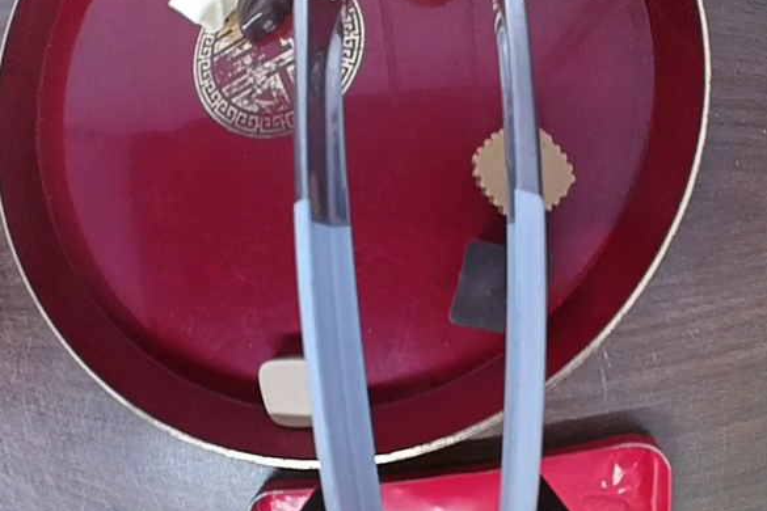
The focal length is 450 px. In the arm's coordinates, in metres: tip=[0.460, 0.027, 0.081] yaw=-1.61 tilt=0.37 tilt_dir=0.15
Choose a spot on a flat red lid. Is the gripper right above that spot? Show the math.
Flat red lid: at (616, 493)
Where the gripper would land: (444, 386)
Error right in the picture ~ 0.073 m
Error up in the picture ~ -0.059 m
Picture right, in the arm's axes = (cos(yaw), sin(yaw)) = (cos(-1.61), sin(-1.61)) = (-0.039, -0.999)
Picture up, in the arm's axes = (-sin(yaw), cos(yaw)) = (0.999, -0.039)
Move = error right * picture right + error up * picture up = 0.073 * (-0.039, -0.999) + (-0.059) * (0.999, -0.039) = (-0.062, -0.071) m
Target = tip + move = (0.460, 0.027) + (-0.062, -0.071) = (0.398, -0.044) m
Length of the move = sqrt((-0.062)**2 + (-0.071)**2) = 0.094 m
Lined up (within 0.02 m)? 0.094 >= 0.02, so no
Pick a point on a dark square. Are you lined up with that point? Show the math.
Dark square: at (480, 286)
Where the gripper would land: (444, 386)
Error right in the picture ~ 0.012 m
Error up in the picture ~ 0.038 m
Picture right, in the arm's axes = (cos(yaw), sin(yaw)) = (cos(-1.61), sin(-1.61)) = (-0.039, -0.999)
Picture up, in the arm's axes = (-sin(yaw), cos(yaw)) = (0.999, -0.039)
Move = error right * picture right + error up * picture up = 0.012 * (-0.039, -0.999) + 0.038 * (0.999, -0.039) = (0.037, -0.013) m
Target = tip + move = (0.460, 0.027) + (0.037, -0.013) = (0.497, 0.014) m
Length of the move = sqrt(0.037**2 + (-0.013)**2) = 0.039 m
Lined up (within 0.02 m)? 0.039 >= 0.02, so no
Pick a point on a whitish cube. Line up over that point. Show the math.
Whitish cube: at (285, 391)
Where the gripper would land: (444, 386)
Error right in the picture ~ -0.058 m
Error up in the picture ~ -0.002 m
Picture right, in the arm's axes = (cos(yaw), sin(yaw)) = (cos(-1.61), sin(-1.61)) = (-0.039, -0.999)
Picture up, in the arm's axes = (-sin(yaw), cos(yaw)) = (0.999, -0.039)
Move = error right * picture right + error up * picture up = -0.058 * (-0.039, -0.999) + (-0.002) * (0.999, -0.039) = (0.000, 0.058) m
Target = tip + move = (0.460, 0.027) + (0.000, 0.058) = (0.460, 0.085) m
Length of the move = sqrt(0.000**2 + 0.058**2) = 0.058 m
Lined up before the move (within 0.02 m)? 0.058 >= 0.02, so no
